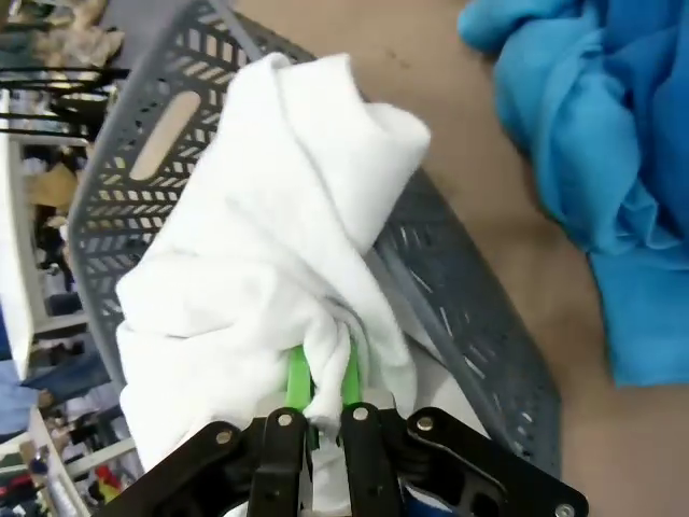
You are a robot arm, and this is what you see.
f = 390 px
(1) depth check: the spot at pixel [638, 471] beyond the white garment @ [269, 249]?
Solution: Yes
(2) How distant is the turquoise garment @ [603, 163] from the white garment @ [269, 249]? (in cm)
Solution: 12.8
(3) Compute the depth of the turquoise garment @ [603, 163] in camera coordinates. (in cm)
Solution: 12.4
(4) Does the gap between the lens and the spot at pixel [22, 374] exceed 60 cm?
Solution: Yes
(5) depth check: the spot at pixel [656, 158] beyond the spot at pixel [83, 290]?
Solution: No
